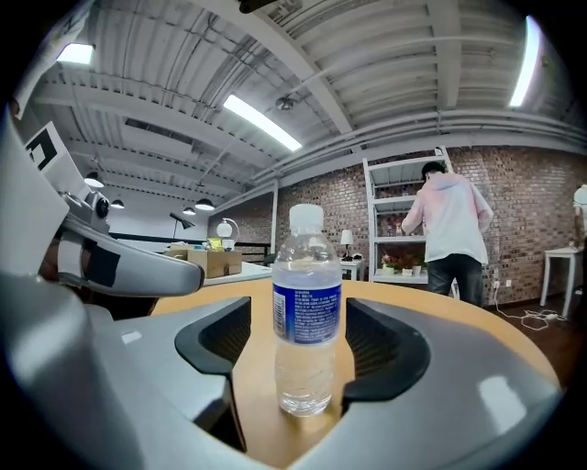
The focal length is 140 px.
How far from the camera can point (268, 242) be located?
3.438 m

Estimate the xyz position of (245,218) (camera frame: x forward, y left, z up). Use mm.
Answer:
(4233, 1591, 449)

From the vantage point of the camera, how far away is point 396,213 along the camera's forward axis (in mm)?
1708

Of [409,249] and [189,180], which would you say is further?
[189,180]

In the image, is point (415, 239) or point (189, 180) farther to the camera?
point (189, 180)

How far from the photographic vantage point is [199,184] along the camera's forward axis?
307.9cm

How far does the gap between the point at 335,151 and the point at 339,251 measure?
1.741 m

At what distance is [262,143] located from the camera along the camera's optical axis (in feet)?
8.256

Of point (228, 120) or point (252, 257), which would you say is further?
point (252, 257)

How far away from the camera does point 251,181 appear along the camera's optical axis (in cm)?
360.5

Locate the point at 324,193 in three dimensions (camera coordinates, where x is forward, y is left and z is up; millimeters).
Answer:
(2548, -556, 744)

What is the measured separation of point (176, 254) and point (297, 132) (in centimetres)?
262.5

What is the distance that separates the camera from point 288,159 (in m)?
2.445

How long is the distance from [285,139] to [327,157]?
1.139 m

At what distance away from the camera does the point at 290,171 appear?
312.0cm

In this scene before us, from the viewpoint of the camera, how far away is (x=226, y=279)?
0.653 m

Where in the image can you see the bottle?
[305, 312]

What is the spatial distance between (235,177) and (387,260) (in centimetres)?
434.8
